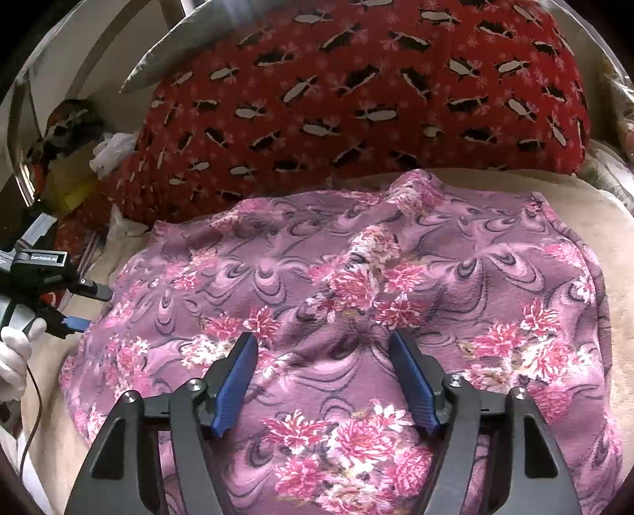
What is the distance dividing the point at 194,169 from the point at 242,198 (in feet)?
0.361

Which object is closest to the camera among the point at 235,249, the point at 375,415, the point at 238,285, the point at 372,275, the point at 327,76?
the point at 375,415

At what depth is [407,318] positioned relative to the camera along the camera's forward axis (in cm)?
10.4

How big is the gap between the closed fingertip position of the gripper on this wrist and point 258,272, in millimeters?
55

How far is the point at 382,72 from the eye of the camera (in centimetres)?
22.0

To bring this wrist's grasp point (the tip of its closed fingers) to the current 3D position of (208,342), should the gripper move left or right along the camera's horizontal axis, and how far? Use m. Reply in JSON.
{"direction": "left", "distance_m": 0.063}

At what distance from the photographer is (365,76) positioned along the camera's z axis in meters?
0.229

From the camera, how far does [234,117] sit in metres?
0.299

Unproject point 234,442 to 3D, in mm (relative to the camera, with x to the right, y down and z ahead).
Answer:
(-33, 69, 75)

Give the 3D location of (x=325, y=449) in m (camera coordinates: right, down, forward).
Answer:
(0.003, 0.063, 0.069)

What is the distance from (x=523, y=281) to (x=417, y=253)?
0.065m

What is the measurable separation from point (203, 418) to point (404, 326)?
90 millimetres

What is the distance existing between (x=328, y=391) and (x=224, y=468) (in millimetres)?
54

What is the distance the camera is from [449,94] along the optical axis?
0.213m

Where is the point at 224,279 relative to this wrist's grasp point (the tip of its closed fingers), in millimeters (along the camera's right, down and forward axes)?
(-63, -30, 25)

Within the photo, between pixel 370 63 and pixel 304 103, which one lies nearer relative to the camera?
pixel 370 63

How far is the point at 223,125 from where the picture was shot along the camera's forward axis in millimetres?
311

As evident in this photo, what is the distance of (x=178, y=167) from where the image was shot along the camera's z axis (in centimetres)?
37.6

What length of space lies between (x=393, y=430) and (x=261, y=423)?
50 millimetres

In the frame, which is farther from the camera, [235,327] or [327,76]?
[327,76]

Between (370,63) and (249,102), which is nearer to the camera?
(370,63)

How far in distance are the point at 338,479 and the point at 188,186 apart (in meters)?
0.484

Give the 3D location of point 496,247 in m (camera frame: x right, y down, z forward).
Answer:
(0.106, -0.013, 0.117)

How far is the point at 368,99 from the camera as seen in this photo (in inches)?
9.85

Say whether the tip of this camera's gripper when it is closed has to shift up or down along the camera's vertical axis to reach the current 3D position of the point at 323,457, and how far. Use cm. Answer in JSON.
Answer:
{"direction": "down", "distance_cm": 2.9}

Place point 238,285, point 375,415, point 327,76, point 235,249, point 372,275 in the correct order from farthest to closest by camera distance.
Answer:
1. point 327,76
2. point 235,249
3. point 238,285
4. point 372,275
5. point 375,415

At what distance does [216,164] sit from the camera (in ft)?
1.180
